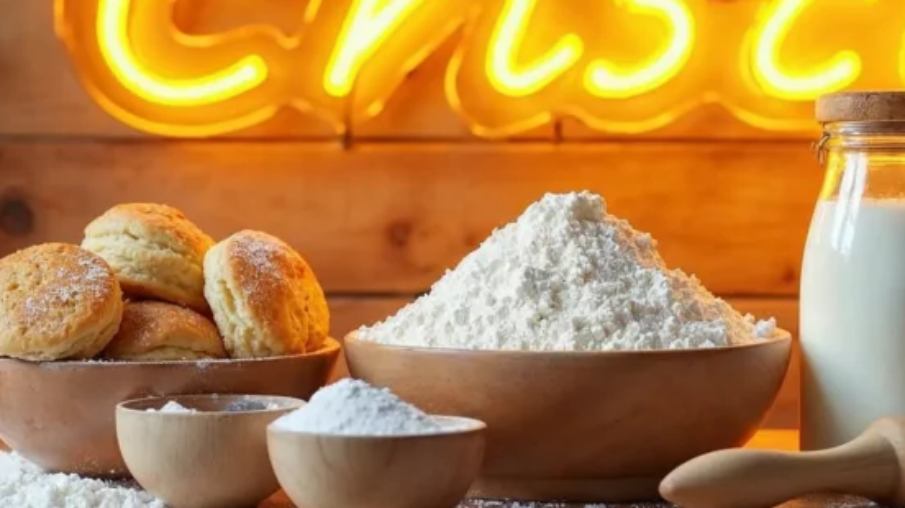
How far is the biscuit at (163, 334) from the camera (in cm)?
125.6
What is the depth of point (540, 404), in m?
1.180
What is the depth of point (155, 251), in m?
1.313
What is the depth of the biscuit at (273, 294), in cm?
127.3
